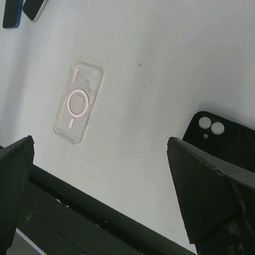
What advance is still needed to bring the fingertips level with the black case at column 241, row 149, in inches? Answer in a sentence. Counting only the direction the gripper points, the black case at column 241, row 149 is ahead of the jaw tips by 2.6in.
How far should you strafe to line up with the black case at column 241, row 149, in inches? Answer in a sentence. The horizontal offset in the image from the tool tip to the black case at column 241, row 149 is 6.9in to the right.
